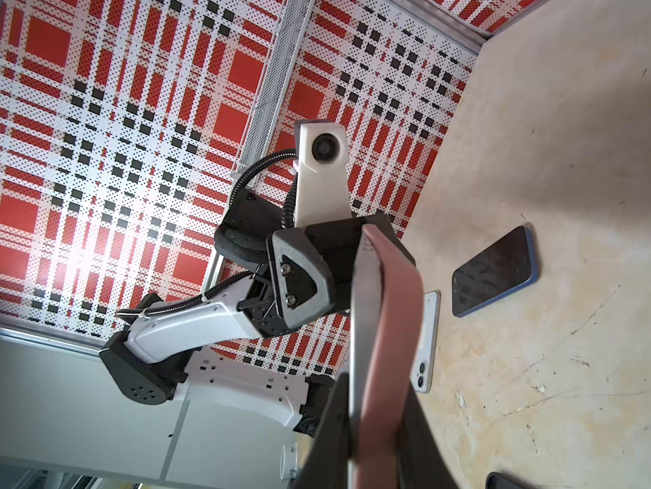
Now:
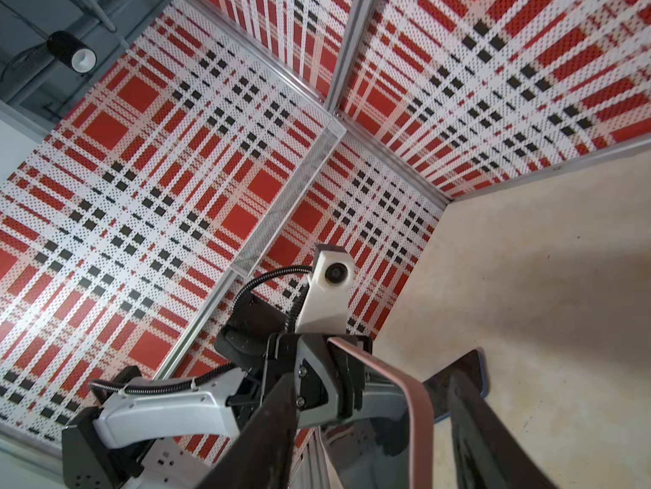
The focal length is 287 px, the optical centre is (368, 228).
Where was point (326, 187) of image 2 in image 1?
[322, 57]
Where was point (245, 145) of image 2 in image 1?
[208, 22]
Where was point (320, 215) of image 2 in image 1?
[321, 97]
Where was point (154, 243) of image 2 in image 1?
[153, 166]
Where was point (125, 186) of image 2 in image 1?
[98, 108]
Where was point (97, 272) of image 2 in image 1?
[113, 205]
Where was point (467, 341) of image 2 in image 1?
[511, 216]
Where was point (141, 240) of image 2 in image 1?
[140, 165]
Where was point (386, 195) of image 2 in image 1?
[399, 51]
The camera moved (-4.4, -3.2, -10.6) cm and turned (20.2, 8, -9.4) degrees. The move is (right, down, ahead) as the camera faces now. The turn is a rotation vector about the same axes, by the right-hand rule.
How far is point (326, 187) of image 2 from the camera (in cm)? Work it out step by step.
In image 1: (322, 57)
Lens distortion: small, but non-square pixels can throw off triangulation
Depth by eye: about 85.5 cm
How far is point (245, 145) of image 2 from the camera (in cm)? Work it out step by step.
In image 1: (208, 22)
Lens distortion: small, but non-square pixels can throw off triangulation
Depth by eye: about 79.7 cm
